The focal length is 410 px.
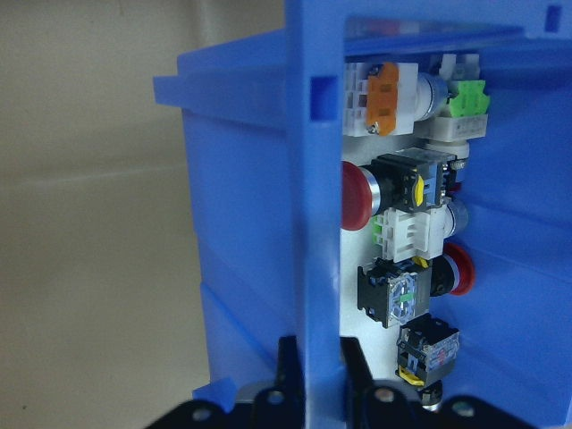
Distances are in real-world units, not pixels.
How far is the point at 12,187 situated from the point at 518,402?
1.220 feet

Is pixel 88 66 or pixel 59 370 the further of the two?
pixel 59 370

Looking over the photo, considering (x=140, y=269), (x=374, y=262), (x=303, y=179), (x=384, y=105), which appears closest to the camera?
(x=303, y=179)

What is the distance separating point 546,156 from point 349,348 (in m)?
0.17

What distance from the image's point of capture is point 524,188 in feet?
0.81

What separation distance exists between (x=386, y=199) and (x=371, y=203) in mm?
11

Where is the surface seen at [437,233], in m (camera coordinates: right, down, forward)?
(0.093, 0.012, 0.259)

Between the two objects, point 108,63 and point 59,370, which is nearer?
point 108,63

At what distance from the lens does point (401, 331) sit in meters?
0.30

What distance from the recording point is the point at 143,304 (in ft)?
1.08

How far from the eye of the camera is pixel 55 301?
0.32 metres

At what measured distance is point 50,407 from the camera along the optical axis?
0.34 metres

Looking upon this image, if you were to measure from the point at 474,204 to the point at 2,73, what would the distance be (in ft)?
1.06

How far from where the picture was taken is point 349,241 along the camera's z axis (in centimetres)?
26.6

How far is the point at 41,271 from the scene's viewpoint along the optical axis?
0.31m

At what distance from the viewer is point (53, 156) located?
0.29 metres

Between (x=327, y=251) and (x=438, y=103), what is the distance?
0.16 meters

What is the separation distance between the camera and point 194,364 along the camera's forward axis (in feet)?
1.15

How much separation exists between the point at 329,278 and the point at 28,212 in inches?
10.53

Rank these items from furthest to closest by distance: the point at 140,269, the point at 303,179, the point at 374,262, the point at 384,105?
the point at 140,269, the point at 374,262, the point at 384,105, the point at 303,179

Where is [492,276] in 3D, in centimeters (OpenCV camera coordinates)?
(13.4, 4.2, 27.4)

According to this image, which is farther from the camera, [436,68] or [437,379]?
[437,379]

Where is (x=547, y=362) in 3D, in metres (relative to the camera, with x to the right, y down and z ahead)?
(0.156, 0.090, 0.249)
